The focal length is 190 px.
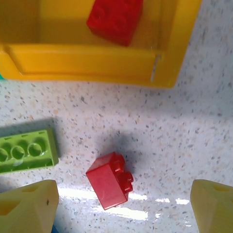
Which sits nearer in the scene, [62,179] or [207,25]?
[207,25]

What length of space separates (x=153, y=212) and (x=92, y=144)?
0.081 meters

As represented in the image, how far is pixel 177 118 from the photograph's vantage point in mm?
155

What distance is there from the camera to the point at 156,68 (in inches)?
4.47

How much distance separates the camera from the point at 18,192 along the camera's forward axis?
0.076 meters

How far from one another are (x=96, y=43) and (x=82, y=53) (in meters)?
0.045

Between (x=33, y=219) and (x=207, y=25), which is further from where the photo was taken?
(x=207, y=25)

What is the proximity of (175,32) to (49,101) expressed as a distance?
12.0 centimetres

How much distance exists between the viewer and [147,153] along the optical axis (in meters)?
0.161

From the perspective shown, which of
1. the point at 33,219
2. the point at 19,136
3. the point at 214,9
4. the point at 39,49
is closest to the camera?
the point at 33,219

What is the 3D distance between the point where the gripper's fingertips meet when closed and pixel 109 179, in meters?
0.044

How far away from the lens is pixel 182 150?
0.514 feet

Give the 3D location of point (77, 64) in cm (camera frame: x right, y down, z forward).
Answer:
(-2.4, -3.3, 12.1)

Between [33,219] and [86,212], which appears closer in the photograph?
[33,219]

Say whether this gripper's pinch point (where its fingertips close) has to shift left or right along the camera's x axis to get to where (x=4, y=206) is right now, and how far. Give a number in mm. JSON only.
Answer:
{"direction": "left", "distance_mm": 46}

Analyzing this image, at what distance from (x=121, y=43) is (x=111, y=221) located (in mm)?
153

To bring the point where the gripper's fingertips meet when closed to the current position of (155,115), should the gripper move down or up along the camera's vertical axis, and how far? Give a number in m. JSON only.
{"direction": "up", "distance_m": 0.036}

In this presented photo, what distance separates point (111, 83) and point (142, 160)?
0.071 metres

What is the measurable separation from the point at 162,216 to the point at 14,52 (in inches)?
6.71

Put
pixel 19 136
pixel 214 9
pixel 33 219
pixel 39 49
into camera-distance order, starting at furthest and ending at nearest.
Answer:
pixel 19 136 → pixel 214 9 → pixel 39 49 → pixel 33 219

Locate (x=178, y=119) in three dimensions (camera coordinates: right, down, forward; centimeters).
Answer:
(5.1, 0.3, 15.5)

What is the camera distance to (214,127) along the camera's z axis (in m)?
0.151

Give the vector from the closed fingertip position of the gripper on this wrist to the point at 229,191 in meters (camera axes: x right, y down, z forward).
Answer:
(0.041, -0.006, -0.019)

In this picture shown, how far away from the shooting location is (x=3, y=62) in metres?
0.121

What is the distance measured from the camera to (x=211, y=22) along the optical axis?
0.145 metres

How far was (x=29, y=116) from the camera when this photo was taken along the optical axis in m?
0.172

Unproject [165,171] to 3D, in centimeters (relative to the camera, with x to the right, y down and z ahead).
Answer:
(4.2, 4.7, 16.0)
